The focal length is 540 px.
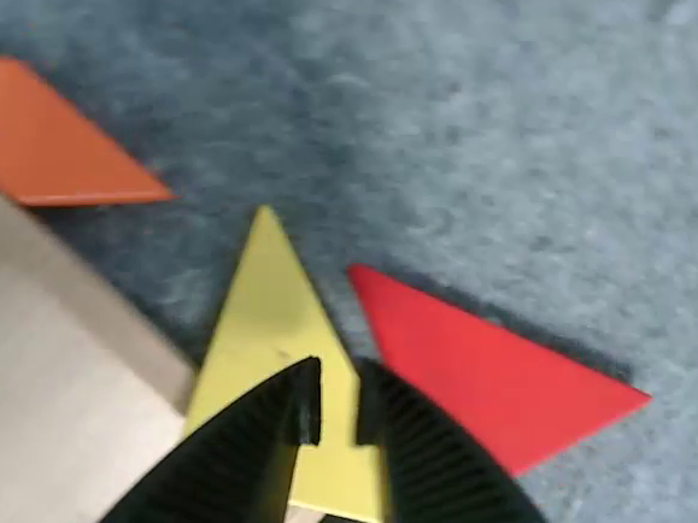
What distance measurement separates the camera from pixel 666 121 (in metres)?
0.165

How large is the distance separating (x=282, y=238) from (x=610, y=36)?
0.115m

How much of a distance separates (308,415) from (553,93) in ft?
0.385

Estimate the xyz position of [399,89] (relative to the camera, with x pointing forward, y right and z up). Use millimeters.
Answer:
(155, 14, 49)

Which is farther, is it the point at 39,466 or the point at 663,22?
the point at 663,22

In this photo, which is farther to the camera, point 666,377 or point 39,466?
point 666,377

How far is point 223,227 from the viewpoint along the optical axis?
0.489 feet

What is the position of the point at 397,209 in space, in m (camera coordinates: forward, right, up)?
(0.155, 0.014, 0.015)

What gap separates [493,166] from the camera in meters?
0.159

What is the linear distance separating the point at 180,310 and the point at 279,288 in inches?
1.08

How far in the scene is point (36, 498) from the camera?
0.141 m

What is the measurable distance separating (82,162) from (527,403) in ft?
0.428

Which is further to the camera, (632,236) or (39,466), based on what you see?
(632,236)

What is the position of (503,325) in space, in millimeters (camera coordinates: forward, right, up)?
(159, 46, -19)

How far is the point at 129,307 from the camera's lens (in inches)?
5.55

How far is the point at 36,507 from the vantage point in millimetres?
141

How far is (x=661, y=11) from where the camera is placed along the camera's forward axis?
0.541 feet

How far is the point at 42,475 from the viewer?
140 mm

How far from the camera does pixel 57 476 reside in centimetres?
13.9

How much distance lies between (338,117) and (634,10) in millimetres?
97

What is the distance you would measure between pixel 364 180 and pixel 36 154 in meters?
0.082
